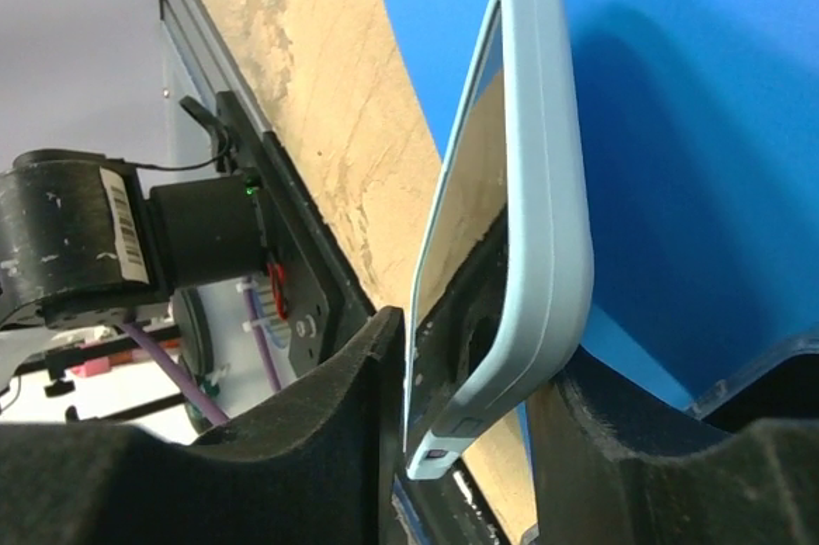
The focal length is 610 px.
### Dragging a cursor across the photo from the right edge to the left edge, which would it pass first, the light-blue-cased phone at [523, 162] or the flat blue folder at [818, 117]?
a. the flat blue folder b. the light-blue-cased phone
a

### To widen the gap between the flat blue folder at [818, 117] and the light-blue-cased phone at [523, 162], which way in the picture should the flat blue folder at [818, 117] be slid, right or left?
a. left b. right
b

